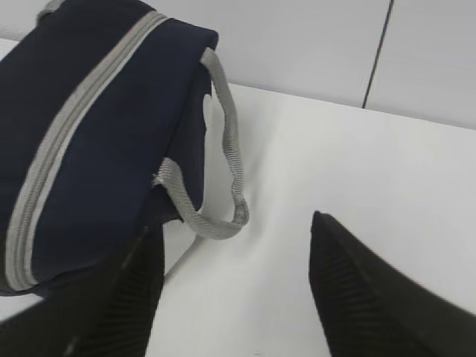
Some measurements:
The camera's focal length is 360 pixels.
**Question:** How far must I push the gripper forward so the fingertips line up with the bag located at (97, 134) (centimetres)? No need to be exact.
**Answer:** 11 cm

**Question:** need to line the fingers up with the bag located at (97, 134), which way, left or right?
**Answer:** Left

